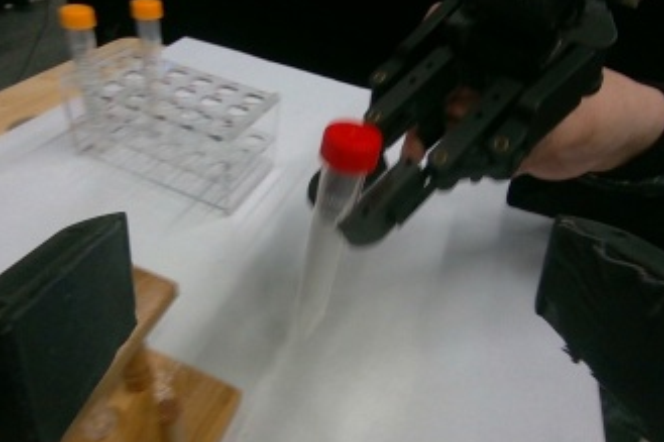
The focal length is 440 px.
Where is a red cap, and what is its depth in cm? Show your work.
Location: (352, 142)
Opposite edges: (321, 147), (382, 147)
Apparent size = 382 − 321 = 61 px
True size ≈ 2.2 cm
Depth = focal length × true size / apparent size = 440 × 2.2 / 61 = 15.9 cm
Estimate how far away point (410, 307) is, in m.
0.300
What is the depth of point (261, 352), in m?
0.262
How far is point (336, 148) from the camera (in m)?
0.156
